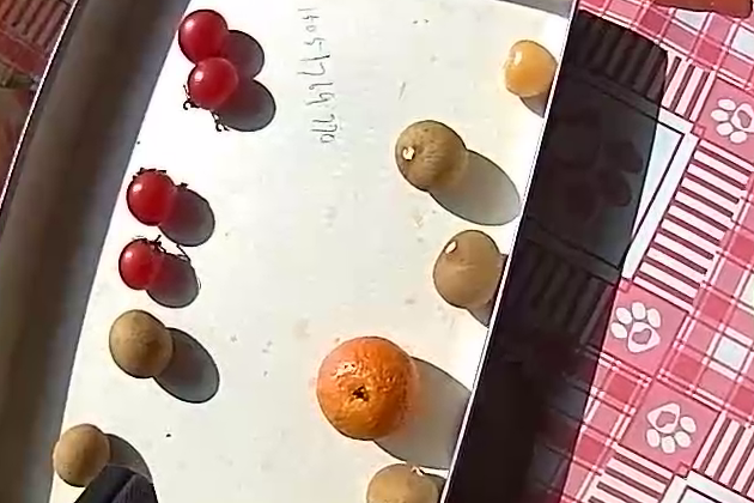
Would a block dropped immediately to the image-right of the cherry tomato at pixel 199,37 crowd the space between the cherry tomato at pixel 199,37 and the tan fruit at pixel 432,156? Yes.
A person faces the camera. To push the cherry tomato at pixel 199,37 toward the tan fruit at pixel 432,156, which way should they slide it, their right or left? Left.
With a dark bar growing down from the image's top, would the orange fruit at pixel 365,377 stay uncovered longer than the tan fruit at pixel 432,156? Yes.
